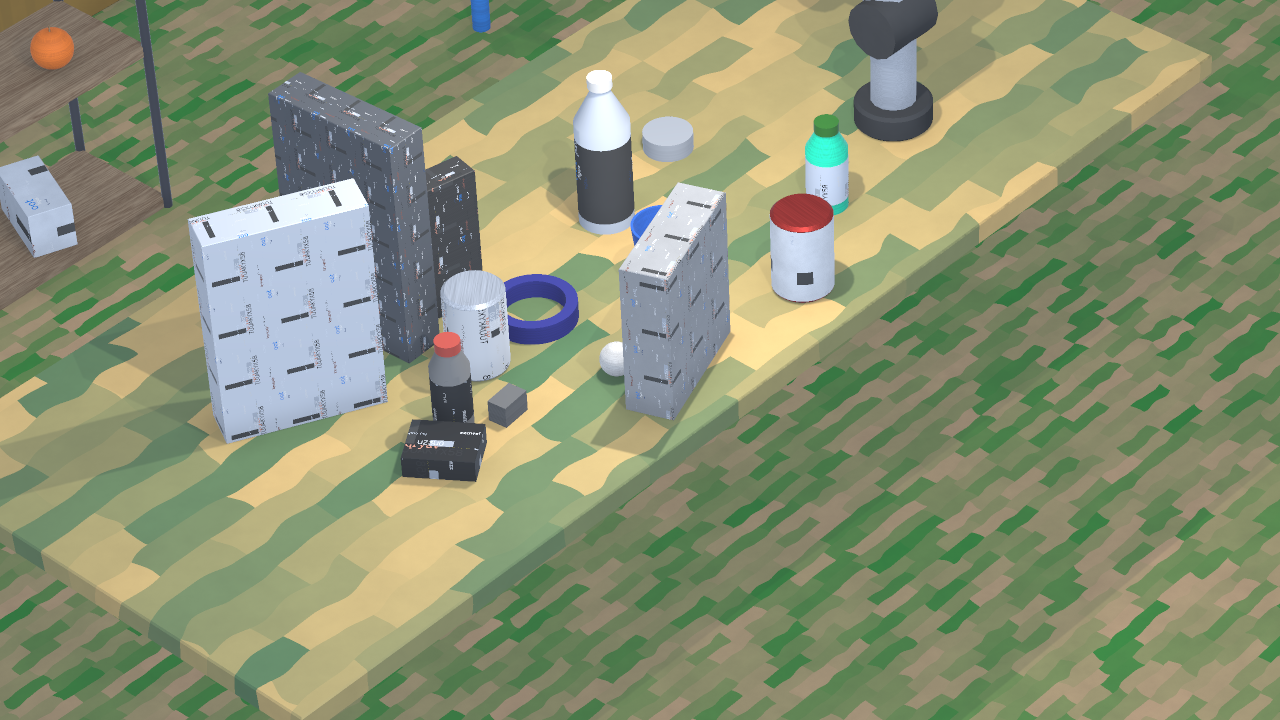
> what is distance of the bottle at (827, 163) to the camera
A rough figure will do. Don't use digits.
seventeen feet
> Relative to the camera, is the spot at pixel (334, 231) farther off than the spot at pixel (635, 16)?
no
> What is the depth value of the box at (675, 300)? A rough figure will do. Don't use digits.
fifteen feet
